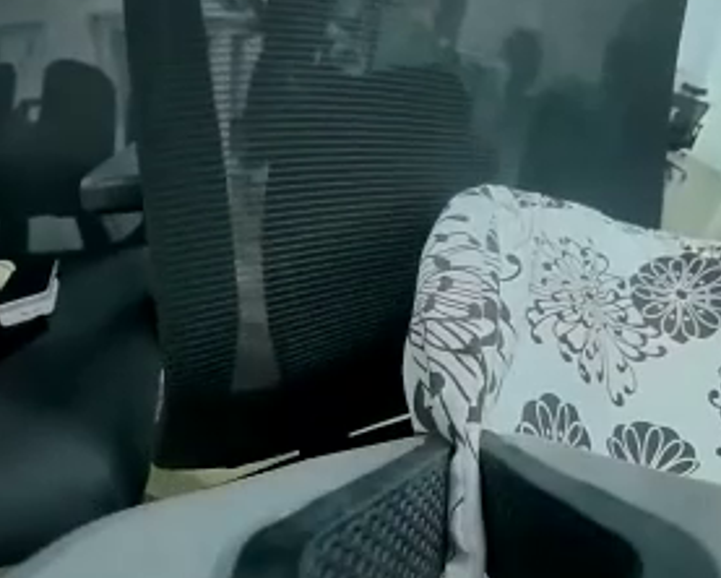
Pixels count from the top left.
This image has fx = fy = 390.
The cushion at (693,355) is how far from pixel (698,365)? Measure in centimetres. About 0.6 centimetres.
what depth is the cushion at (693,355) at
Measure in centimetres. About 16.3 centimetres.
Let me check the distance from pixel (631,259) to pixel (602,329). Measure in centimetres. About 5.7 centimetres.
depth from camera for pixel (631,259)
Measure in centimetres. About 19.3 centimetres.
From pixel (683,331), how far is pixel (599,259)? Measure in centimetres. About 6.3 centimetres.
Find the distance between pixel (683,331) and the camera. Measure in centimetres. About 16.9 centimetres.
